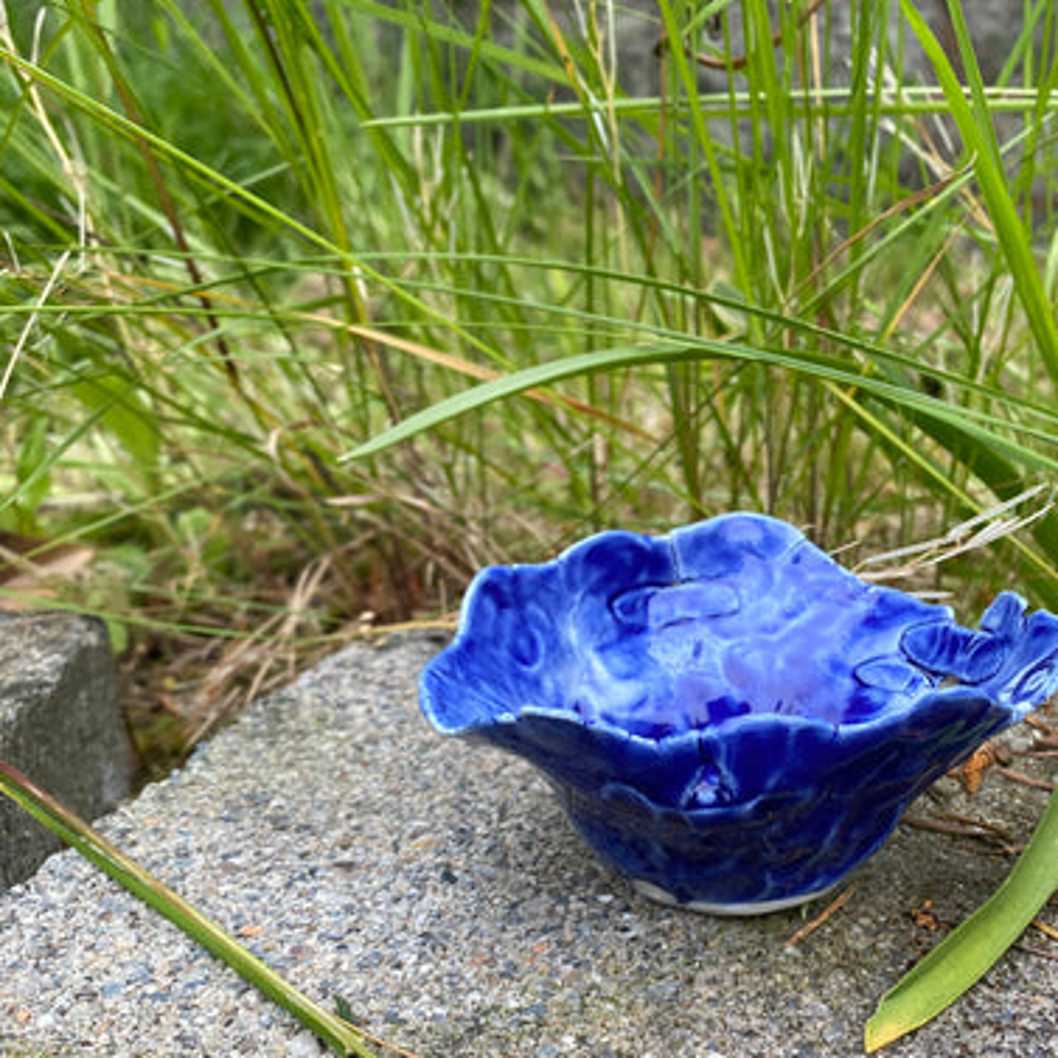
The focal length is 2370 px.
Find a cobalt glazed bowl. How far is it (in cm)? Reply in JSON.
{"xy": [731, 700], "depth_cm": 43.0}
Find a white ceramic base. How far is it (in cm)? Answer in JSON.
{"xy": [733, 907], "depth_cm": 40.4}
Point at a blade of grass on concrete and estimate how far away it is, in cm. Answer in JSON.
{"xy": [1045, 843], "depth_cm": 40.5}
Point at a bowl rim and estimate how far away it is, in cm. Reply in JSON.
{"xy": [745, 719], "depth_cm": 36.2}
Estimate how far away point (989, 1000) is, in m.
0.396
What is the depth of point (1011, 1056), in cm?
38.6
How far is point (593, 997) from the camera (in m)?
0.393
